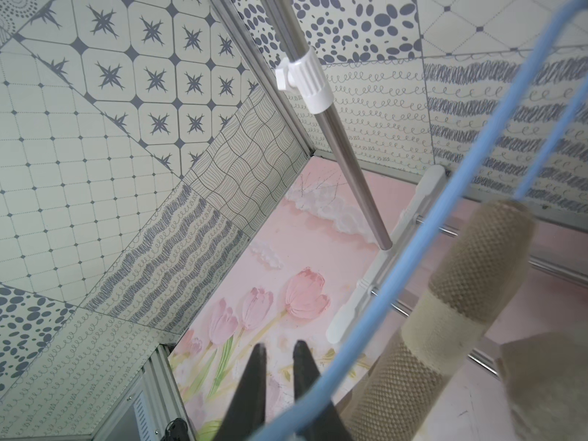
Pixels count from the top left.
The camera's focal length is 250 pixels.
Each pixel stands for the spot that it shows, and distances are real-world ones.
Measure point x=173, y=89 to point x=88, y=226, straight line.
Approximately 32.8 centimeters
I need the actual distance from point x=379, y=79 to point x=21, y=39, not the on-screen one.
Approximately 58.1 centimeters
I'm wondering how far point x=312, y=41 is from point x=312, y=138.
Approximately 32.1 centimeters
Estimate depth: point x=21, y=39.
Approximately 34.8 centimeters
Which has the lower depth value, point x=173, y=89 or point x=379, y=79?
Point x=379, y=79
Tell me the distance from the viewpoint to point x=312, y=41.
Approximately 46.8 centimeters
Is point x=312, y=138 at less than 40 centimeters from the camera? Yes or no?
No
